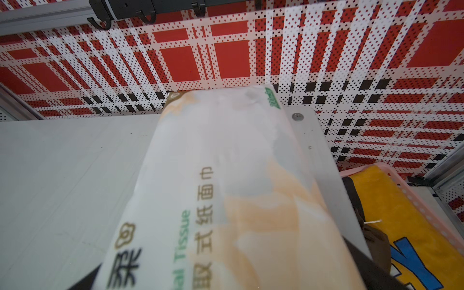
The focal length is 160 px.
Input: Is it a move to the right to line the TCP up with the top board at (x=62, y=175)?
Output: No.
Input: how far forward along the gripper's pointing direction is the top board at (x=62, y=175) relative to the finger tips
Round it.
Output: About 7 cm.
